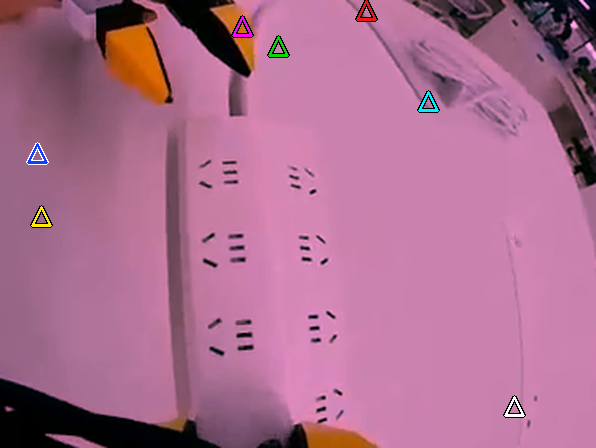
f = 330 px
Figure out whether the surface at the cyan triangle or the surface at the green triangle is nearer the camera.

the surface at the green triangle

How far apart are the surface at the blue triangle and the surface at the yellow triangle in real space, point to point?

4.8 centimetres

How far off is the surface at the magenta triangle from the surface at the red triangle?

35.2 centimetres

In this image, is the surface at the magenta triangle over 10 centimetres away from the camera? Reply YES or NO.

YES

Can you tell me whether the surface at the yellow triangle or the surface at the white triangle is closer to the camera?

the surface at the yellow triangle

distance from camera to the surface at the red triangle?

41.4 centimetres

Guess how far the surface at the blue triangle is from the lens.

16.8 centimetres

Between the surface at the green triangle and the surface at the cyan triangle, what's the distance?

19.3 centimetres

